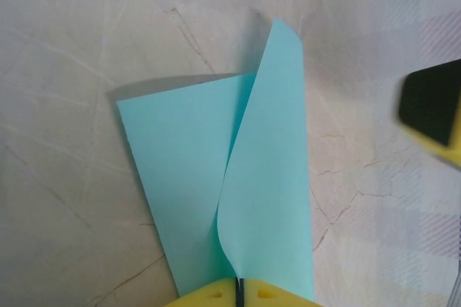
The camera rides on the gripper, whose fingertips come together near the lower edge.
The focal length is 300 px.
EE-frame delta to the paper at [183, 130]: 0.016 metres left, 0.050 metres up, 0.011 metres forward.
